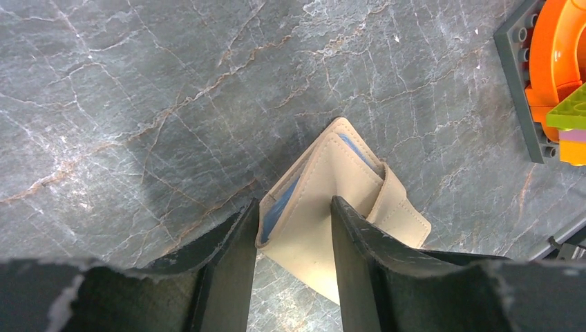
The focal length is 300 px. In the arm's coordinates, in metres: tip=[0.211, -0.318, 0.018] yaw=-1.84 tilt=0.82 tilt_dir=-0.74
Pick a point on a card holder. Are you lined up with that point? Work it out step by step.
Card holder: at (325, 187)
Where the gripper would land, going straight down: (293, 204)
Offset right in the picture ≈ 0.013 m
Offset up in the picture ≈ 0.010 m
Picture right, in the arm's axes = (cos(yaw), sin(yaw)) = (cos(-1.84), sin(-1.84)) = (-0.266, -0.964)
Picture up, in the arm's axes = (-sin(yaw), cos(yaw)) = (0.964, -0.266)
Move = offset right × picture right + offset up × picture up = 0.013 × (-0.266, -0.964) + 0.010 × (0.964, -0.266) = (0.006, -0.015) m
Target = tip + move = (0.211, -0.318) + (0.006, -0.015) = (0.217, -0.333) m
Length of the move = √(0.006² + (-0.015)²) = 0.016 m
Lined up (within 0.02 m)? 0.016 < 0.02, so yes
